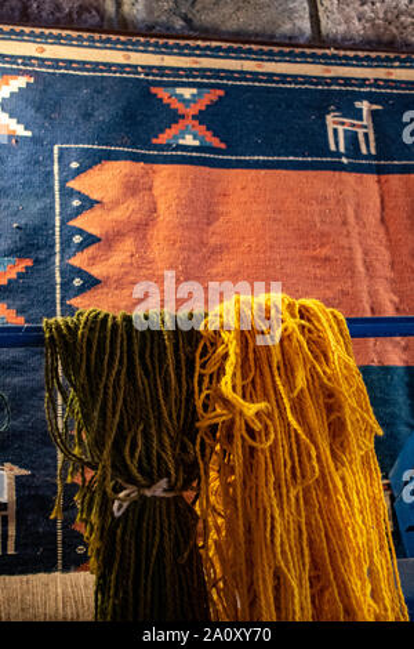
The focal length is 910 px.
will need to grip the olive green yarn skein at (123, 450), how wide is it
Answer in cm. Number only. 23
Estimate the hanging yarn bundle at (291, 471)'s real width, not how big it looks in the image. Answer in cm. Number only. 31
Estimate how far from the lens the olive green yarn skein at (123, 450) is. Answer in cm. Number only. 160
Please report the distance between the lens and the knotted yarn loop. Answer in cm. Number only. 160
